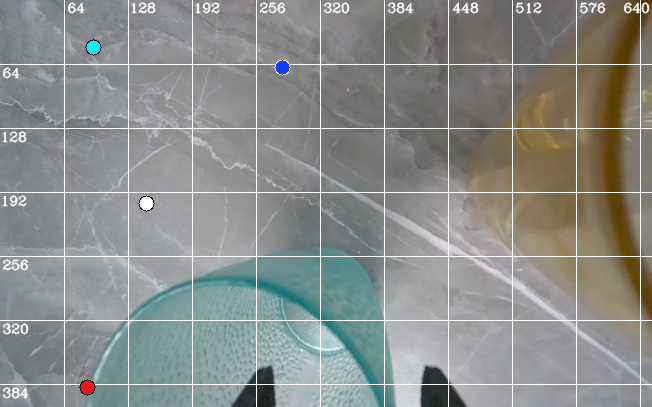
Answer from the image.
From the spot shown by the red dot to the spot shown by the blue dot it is 230 mm.
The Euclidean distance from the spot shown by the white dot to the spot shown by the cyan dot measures 102 mm.
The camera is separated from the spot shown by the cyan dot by 219 mm.
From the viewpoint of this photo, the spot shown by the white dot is 214 mm away.
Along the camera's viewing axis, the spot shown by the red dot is 225 mm out.
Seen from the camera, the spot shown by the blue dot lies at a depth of 195 mm.
